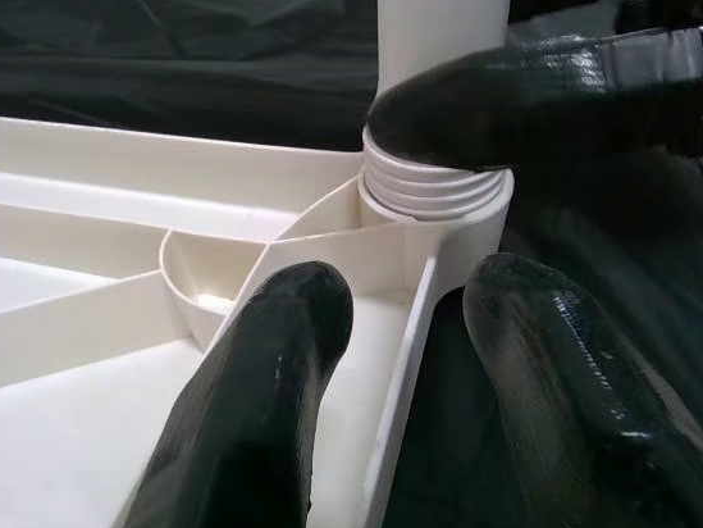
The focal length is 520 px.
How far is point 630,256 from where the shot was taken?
18.4 cm

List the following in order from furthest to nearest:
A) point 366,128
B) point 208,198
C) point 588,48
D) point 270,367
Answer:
point 208,198, point 366,128, point 588,48, point 270,367

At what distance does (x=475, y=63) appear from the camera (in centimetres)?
11.2

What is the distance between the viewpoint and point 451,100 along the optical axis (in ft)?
0.382

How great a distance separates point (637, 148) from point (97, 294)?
0.491 feet

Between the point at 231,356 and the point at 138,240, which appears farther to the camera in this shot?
the point at 138,240

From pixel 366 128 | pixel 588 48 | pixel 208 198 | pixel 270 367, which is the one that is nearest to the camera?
pixel 270 367

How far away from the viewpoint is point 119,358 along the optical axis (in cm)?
17.0

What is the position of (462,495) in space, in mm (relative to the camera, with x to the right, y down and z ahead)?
(27, 57, 128)

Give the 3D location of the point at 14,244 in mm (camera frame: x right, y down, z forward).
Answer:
(-133, -8, 206)

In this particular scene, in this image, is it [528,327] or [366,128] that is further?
[366,128]

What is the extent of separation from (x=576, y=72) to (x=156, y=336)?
0.142m

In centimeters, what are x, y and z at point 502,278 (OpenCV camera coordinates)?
(2.4, 0.2, 8.3)

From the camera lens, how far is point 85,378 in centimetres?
16.5

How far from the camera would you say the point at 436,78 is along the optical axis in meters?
0.120

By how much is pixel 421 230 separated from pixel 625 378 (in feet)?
0.312

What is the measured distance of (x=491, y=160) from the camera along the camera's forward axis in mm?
123

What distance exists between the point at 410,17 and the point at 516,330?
85 millimetres

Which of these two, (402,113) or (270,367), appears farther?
(402,113)

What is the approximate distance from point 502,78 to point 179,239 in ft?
0.363

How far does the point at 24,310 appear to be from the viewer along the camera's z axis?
0.152 m

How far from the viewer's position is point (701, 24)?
0.106 metres

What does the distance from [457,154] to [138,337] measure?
0.115 meters
